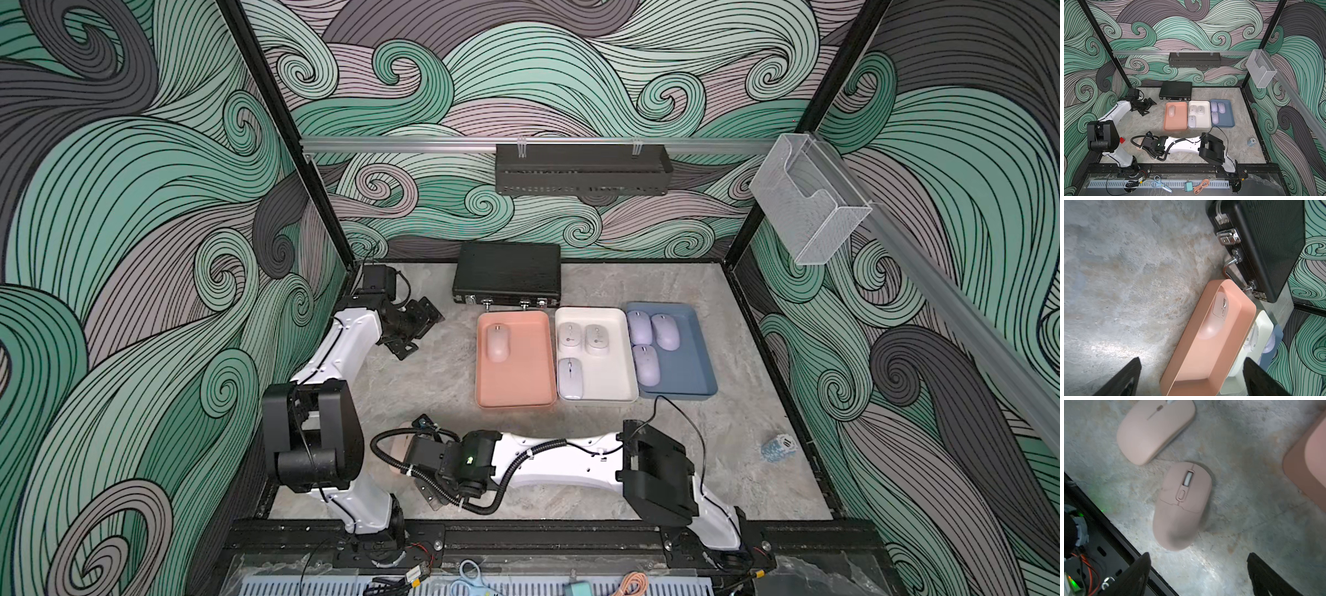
Which direction and how far sideways to align the fingertips with the black case at 1259,239? -> My estimate is 12.1 centimetres right.
Along the gripper's pointing direction, how far is the fingertip plane from the black case at 1259,239? -> The black case at 1259,239 is 16.1 centimetres ahead.
Up or down, and how much, to bring the fingers in line with the black case at 1259,239 in the wrist camera picture? -> A correction of 8.5 centimetres up.
